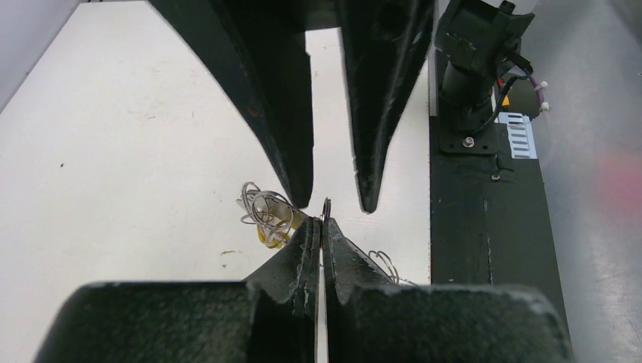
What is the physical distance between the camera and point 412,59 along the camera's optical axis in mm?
87

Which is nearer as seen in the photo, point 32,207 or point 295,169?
point 295,169

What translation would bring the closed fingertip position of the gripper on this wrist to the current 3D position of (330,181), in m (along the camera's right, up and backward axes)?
(0.009, 0.023, -0.263)

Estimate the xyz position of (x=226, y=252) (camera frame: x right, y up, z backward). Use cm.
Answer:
(-11.5, -8.0, -38.6)

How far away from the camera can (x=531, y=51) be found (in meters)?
0.483

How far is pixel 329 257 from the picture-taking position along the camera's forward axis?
0.317 ft

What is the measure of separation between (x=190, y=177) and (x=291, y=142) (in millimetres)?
356

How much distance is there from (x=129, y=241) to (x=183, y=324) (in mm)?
440

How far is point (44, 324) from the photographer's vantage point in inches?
14.47

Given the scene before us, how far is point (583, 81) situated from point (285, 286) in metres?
0.550

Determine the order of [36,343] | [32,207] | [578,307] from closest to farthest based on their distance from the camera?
[578,307]
[36,343]
[32,207]

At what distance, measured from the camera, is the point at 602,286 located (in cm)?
33.1

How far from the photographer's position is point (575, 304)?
325 millimetres

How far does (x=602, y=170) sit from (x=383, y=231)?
27.3 centimetres

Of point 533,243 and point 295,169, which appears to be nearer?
point 295,169

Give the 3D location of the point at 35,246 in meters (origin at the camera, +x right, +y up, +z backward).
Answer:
(-0.369, -0.079, -0.414)

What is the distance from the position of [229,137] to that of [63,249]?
25.0cm

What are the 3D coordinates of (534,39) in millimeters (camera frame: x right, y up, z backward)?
(318, 220, -493)

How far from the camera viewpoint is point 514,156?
1.331 ft

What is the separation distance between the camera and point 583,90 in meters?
0.442

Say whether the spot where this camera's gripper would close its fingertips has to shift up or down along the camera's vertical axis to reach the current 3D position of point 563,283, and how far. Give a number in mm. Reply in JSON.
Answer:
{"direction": "down", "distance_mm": 84}

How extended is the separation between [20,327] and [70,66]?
433 millimetres

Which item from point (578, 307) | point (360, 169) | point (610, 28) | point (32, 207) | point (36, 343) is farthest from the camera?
point (610, 28)

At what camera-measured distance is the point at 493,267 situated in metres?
0.349

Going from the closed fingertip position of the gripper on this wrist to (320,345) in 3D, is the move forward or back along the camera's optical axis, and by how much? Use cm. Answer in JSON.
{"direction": "forward", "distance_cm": 18.0}

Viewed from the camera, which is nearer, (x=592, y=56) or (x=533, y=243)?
(x=533, y=243)

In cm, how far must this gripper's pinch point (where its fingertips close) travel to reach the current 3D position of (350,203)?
25.1
